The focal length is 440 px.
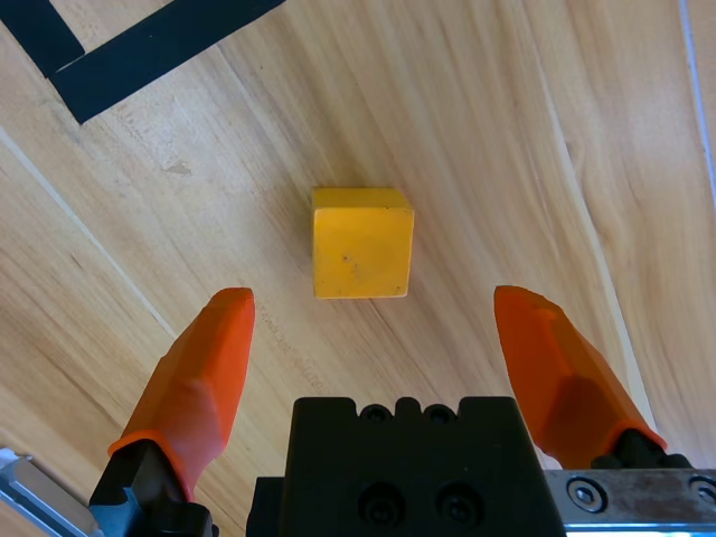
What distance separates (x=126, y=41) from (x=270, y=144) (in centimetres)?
6.8

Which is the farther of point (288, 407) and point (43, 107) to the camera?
point (288, 407)

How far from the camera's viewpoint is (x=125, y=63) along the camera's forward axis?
17.7 cm

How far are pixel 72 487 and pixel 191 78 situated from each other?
0.787 ft

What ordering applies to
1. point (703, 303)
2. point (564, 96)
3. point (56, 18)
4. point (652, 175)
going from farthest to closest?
point (703, 303) > point (652, 175) > point (564, 96) > point (56, 18)

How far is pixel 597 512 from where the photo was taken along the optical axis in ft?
0.240

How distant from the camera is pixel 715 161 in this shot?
8.87 inches

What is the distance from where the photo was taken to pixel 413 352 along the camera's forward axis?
0.248 metres

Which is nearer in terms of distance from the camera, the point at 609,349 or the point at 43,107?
the point at 43,107

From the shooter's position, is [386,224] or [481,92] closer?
[386,224]

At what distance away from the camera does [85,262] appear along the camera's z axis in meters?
0.205

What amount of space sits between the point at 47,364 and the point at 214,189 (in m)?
0.129

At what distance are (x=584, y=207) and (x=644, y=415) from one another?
0.161 m

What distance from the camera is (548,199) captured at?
222mm

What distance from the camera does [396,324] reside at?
240 millimetres

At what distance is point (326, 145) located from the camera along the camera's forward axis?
199 millimetres

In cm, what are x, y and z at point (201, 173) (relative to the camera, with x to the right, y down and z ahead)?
(-7.0, -4.7, 19.7)

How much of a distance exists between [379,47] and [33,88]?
143 millimetres

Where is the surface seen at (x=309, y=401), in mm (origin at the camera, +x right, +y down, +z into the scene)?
(-9, 23, 82)

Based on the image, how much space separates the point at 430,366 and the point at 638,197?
0.469ft

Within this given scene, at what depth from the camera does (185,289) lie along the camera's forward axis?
0.711 feet

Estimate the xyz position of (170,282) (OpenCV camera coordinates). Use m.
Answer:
(-0.092, 0.002, 0.215)

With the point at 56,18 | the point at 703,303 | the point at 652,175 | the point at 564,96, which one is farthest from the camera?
the point at 703,303
